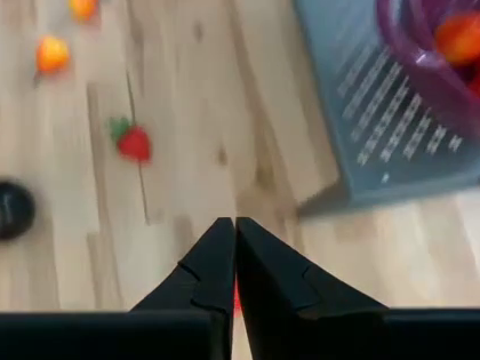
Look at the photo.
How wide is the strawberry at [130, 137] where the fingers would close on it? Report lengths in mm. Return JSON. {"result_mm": 34}
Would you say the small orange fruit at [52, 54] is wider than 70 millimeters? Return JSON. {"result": false}
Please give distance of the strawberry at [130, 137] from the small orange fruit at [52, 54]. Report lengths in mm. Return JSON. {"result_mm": 121}
